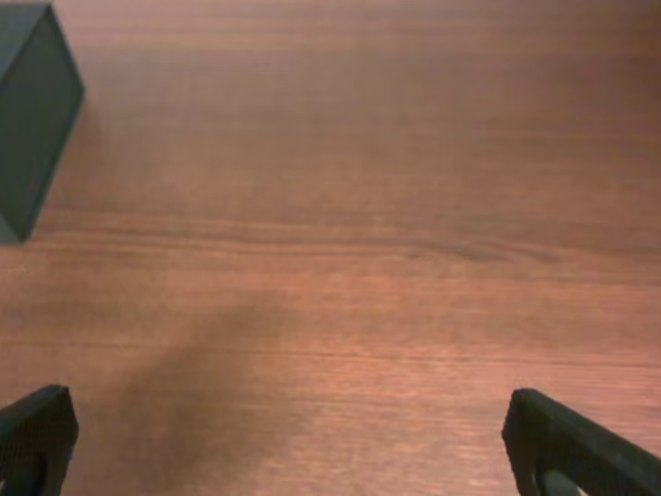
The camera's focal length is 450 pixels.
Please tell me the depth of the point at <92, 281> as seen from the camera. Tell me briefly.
About 10.9 in.
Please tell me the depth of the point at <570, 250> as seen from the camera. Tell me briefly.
About 12.9 in.
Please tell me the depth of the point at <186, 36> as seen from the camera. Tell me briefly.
About 18.6 in.
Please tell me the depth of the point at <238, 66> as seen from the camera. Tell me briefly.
About 17.4 in.
